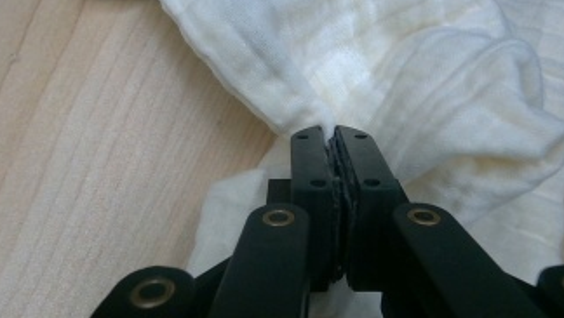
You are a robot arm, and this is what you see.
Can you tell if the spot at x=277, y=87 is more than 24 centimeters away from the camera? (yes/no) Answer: No.
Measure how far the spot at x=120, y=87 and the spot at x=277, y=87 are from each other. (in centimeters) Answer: 5.8 centimeters.
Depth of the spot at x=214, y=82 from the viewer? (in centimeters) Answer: 13.5 centimeters.
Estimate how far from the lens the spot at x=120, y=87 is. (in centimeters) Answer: 13.2 centimeters.
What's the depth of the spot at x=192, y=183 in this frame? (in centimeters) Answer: 12.2 centimeters.
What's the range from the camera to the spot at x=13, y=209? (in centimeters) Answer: 11.7 centimeters.
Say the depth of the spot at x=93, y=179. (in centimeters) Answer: 12.1 centimeters.
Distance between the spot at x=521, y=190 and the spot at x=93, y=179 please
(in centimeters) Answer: 12.8 centimeters.
